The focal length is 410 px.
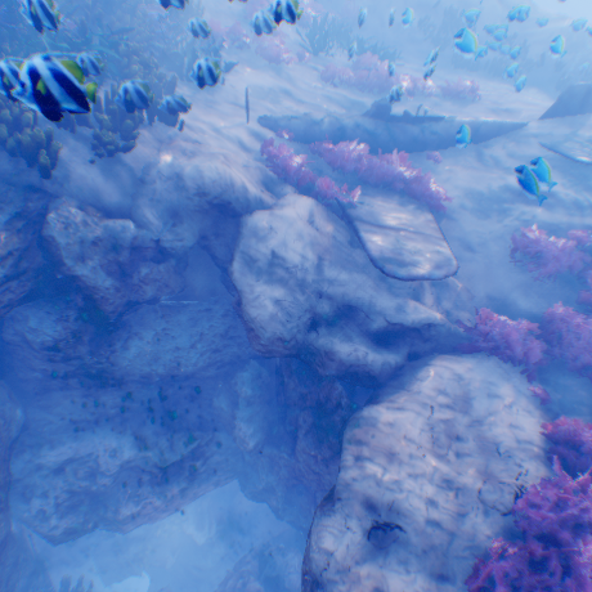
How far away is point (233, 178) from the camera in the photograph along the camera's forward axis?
29.1 feet

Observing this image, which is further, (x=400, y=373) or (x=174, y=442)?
(x=174, y=442)

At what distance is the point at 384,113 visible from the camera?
11958 mm

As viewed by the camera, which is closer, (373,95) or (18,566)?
(18,566)

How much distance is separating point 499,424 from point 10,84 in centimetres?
903

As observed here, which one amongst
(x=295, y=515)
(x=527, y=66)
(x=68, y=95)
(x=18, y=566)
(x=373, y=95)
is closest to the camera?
(x=68, y=95)

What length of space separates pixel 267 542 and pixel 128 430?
7.74m

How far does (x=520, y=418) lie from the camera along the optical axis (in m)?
7.36

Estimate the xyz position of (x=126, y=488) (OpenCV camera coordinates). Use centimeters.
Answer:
(-424, 487, 1034)

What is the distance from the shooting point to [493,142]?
12585 millimetres

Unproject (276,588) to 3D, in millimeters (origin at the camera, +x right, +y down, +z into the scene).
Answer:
(-584, 8772, 11879)

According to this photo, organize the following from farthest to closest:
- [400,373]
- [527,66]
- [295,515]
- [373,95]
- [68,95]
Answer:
[527,66] > [373,95] > [295,515] > [400,373] > [68,95]

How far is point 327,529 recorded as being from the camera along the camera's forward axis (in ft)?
19.2

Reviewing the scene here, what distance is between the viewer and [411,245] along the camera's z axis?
27.6 feet

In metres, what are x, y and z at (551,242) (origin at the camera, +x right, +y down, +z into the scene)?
(5.99, -1.23, 9.43)

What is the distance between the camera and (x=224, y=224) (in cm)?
938

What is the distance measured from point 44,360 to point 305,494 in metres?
7.29

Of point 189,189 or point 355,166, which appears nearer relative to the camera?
point 189,189

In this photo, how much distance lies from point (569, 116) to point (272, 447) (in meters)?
13.6

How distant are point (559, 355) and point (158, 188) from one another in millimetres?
9022

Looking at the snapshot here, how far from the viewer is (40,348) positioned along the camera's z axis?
8.61 metres

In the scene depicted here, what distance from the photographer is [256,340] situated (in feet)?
27.6

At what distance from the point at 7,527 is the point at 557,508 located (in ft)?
33.3
